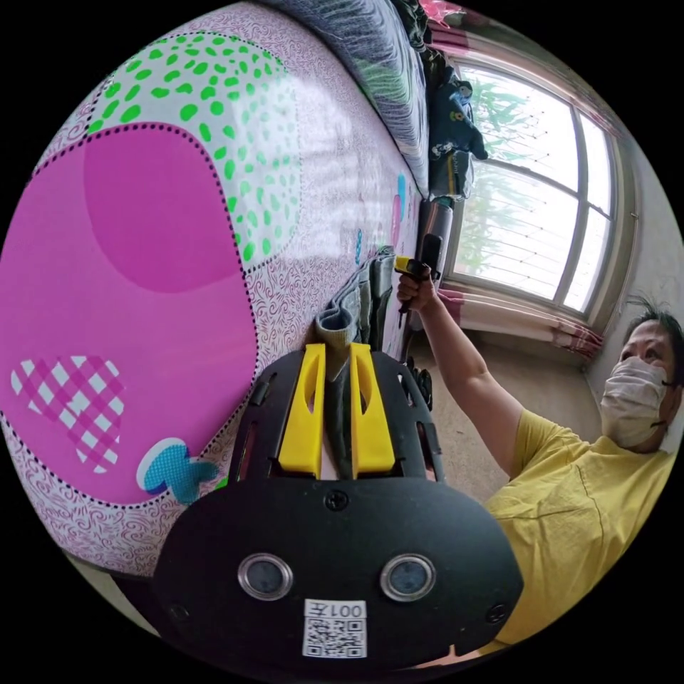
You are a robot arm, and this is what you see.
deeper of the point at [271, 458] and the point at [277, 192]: The point at [277, 192].
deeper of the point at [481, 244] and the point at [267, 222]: The point at [481, 244].
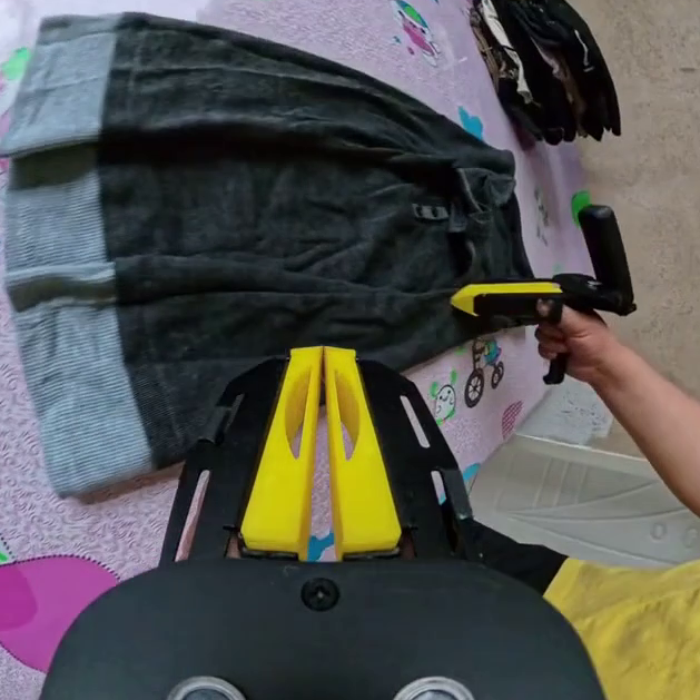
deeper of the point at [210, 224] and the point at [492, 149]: The point at [492, 149].
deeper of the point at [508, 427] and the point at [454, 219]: The point at [508, 427].
